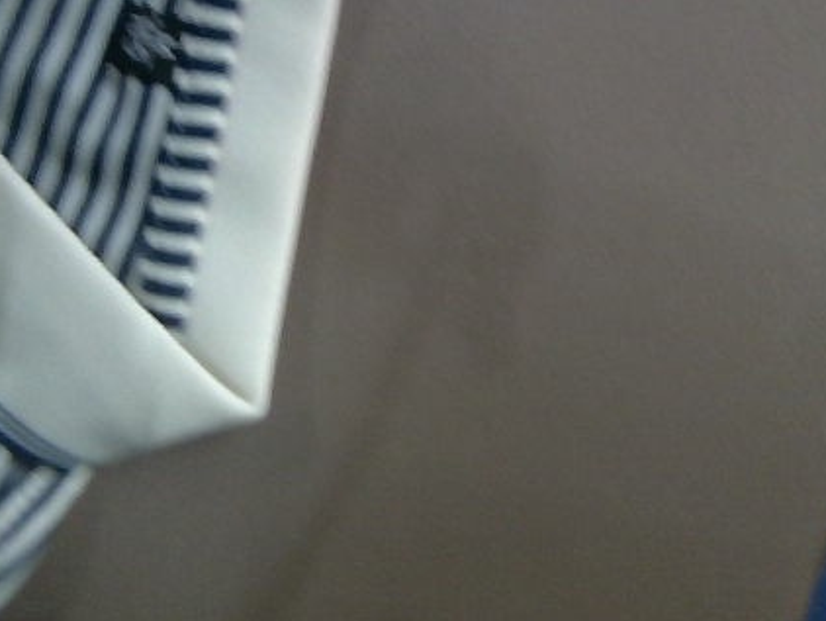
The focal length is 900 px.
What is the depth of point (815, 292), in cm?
25.2
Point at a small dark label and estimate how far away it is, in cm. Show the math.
Position in the image: (141, 47)
Edges: (135, 77), (156, 12)
Size in pixels = √((156 - 135)² + (77 - 12)²) = 68 px
Real size ≈ 1.5 cm
Distance = focal length × real size / size in pixels = 900 × 1.5 / 68 = 19.9 cm
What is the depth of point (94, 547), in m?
0.21
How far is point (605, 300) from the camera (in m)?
0.24
